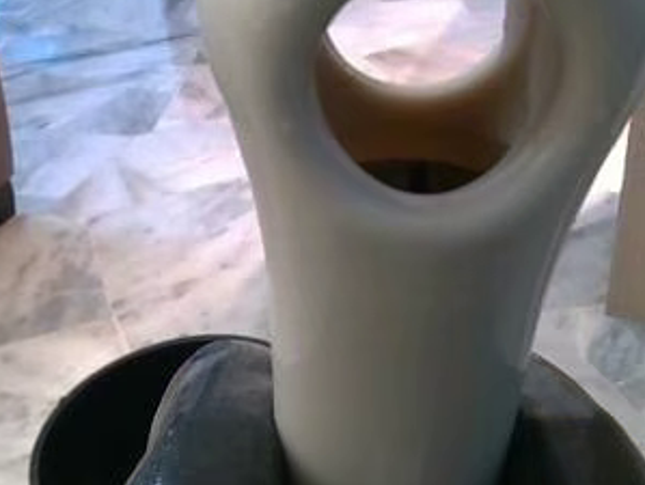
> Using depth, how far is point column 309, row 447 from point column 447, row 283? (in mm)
20 mm
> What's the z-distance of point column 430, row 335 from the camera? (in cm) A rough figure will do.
6 cm
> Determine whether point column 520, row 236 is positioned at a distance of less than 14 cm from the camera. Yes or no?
yes
